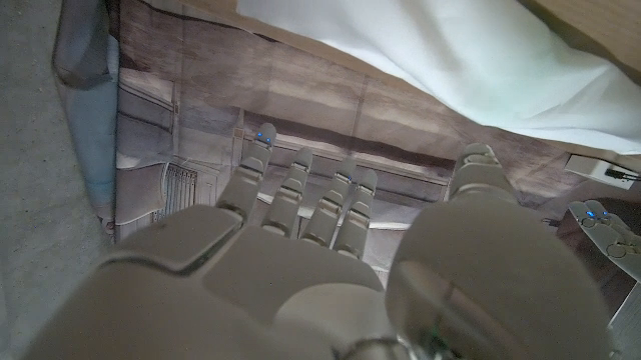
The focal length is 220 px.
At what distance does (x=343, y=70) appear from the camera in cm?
56.5

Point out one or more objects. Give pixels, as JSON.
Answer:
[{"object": "napkin", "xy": [481, 60]}]

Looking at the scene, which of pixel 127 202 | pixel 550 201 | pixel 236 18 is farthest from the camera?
pixel 550 201

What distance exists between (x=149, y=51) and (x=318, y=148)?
46.8 centimetres

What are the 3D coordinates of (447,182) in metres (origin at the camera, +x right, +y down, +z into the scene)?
(0.348, -0.015, 0.632)

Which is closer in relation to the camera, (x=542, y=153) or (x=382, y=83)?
(x=382, y=83)

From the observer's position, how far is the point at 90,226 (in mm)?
655

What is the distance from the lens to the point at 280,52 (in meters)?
0.549

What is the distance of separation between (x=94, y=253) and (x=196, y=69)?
2.072 ft

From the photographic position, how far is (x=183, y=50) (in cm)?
56.1

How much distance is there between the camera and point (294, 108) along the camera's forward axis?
1.907 ft

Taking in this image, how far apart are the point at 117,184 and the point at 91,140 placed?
0.116m

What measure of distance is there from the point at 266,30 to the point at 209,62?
18.7 centimetres

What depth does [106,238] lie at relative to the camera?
27.40 inches

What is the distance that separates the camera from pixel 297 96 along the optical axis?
1.884 ft

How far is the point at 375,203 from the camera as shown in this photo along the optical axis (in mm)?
634

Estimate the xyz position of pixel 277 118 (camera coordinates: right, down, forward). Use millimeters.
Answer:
(-123, -169, 585)

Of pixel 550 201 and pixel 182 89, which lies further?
pixel 550 201
